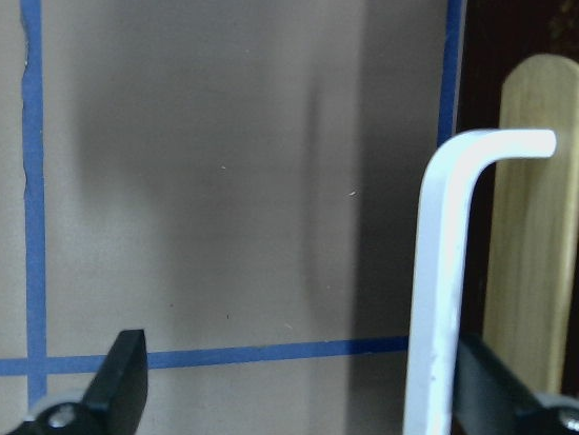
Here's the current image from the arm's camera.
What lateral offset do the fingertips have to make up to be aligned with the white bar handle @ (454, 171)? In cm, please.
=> 5.0 cm right.
